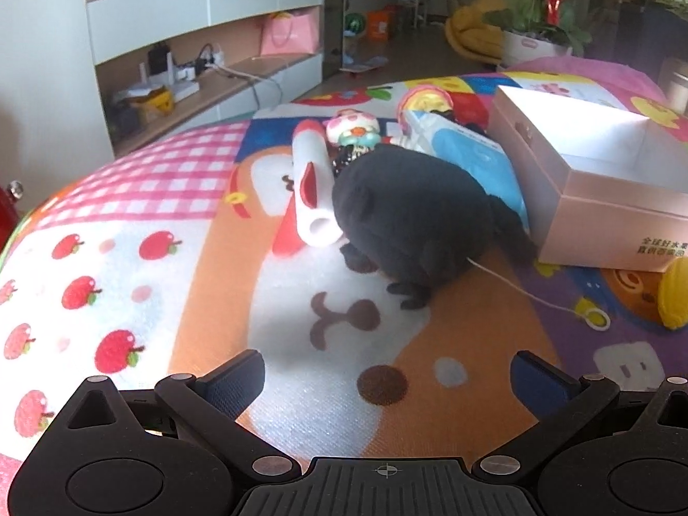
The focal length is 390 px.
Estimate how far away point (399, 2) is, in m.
4.587
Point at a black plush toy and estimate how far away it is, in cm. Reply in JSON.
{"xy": [414, 216], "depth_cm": 18.1}
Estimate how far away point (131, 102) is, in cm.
103.4
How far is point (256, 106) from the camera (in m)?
1.593
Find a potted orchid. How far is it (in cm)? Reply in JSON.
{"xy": [538, 22], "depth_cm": 104.4}
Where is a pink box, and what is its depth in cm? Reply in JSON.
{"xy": [615, 194], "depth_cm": 20.1}
